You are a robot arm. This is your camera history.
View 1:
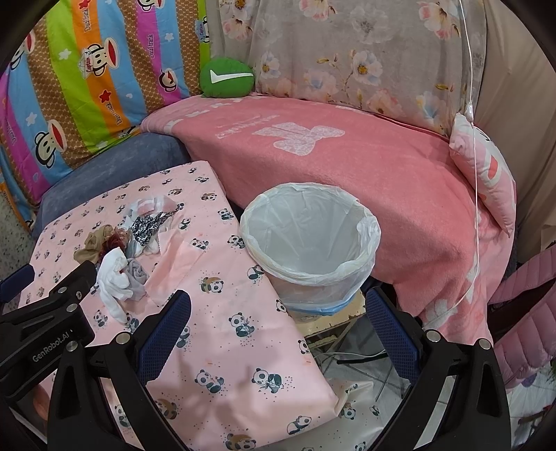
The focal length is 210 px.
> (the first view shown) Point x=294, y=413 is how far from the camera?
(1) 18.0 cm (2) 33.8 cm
(1)
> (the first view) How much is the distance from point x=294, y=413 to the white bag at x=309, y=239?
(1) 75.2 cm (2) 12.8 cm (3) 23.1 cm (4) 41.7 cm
(4)
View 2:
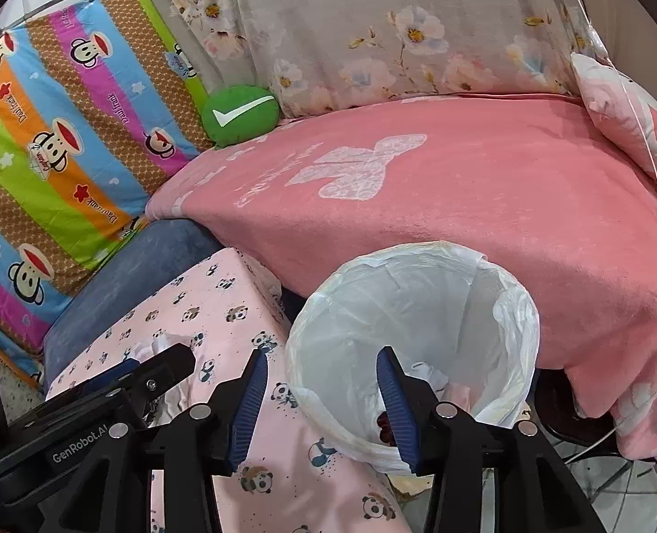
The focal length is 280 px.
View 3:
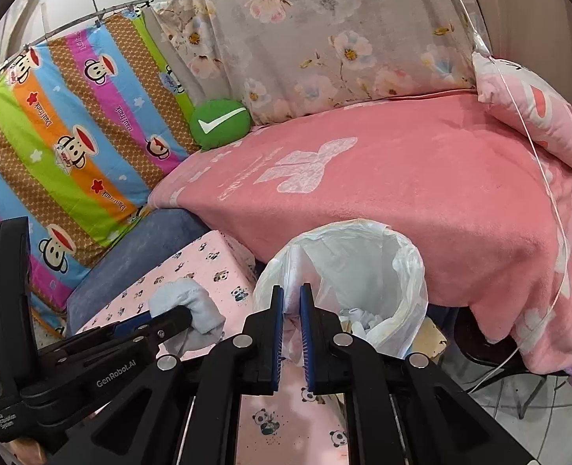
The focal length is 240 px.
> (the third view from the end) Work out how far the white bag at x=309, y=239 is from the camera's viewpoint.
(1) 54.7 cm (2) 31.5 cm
(1)
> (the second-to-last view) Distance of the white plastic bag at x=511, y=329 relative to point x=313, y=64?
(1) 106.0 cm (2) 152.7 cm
(1)
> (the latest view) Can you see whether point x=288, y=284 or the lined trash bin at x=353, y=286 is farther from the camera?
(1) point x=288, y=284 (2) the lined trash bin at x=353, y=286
(2)
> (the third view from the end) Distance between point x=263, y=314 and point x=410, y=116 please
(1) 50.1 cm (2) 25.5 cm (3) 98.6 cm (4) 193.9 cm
(3)
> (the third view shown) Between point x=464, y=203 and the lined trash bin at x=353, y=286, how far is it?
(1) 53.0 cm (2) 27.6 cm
(2)
